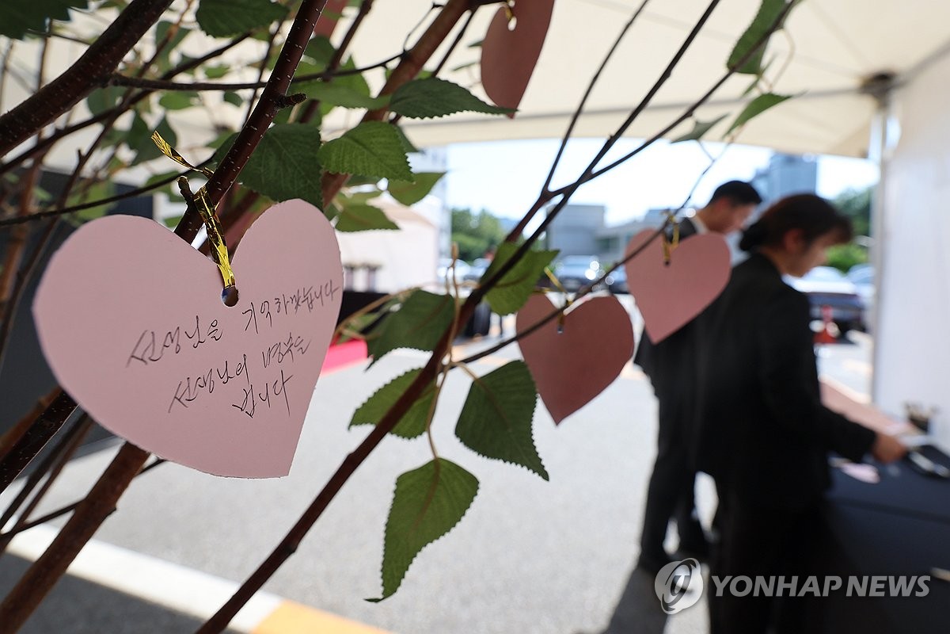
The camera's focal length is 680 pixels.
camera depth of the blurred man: 286 cm
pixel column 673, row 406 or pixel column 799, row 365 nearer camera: pixel column 799, row 365
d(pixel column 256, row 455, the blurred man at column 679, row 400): 257 cm
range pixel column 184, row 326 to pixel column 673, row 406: 266 cm
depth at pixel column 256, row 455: 51 cm
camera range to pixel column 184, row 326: 46 cm
